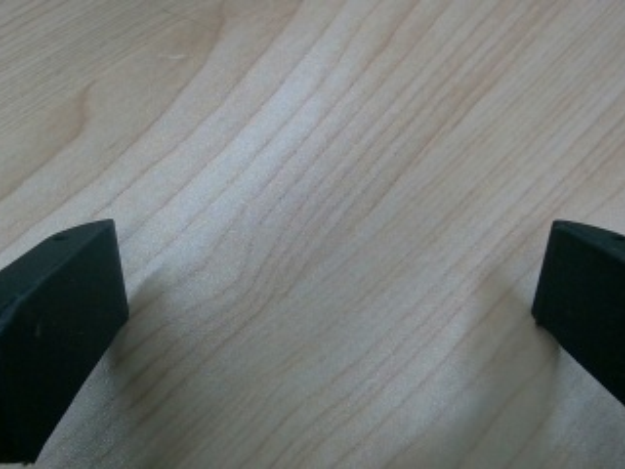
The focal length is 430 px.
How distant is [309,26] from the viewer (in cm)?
13.8

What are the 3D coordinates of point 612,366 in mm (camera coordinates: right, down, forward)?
(51, 23, 74)

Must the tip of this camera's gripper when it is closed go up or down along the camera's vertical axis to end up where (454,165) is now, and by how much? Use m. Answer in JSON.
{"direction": "up", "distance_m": 0.021}

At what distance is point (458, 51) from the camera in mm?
136

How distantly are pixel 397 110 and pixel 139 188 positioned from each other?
77 millimetres

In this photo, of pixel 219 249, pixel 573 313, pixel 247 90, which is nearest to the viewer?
pixel 573 313

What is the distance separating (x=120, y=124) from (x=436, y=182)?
0.298 feet

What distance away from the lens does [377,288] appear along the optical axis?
0.10 m

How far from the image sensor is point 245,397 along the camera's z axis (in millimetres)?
92

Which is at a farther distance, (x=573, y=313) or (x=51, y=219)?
(x=51, y=219)

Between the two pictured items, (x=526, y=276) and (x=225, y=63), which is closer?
(x=526, y=276)

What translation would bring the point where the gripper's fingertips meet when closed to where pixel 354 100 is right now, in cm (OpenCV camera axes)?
(0.7, -4.2, 1.5)

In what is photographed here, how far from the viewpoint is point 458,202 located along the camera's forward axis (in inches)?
4.50

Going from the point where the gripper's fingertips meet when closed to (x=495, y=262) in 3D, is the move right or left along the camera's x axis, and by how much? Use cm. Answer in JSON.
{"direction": "right", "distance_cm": 4.0}

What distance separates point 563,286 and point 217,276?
7.4 cm

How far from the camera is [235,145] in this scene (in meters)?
0.12

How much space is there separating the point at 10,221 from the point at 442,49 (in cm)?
13.6

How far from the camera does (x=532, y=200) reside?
0.378 feet

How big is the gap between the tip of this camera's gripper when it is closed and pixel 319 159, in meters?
0.02

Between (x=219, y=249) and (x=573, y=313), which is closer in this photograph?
(x=573, y=313)

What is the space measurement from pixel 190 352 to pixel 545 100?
124 millimetres

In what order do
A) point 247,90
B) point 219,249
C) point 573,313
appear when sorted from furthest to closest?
point 247,90 → point 219,249 → point 573,313

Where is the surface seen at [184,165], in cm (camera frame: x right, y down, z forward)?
(-3.5, -1.9, 11.5)

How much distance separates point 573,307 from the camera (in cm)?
8.1

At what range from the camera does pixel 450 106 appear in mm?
127

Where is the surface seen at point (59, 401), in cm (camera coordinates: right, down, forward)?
(-4.0, 2.7, 6.5)
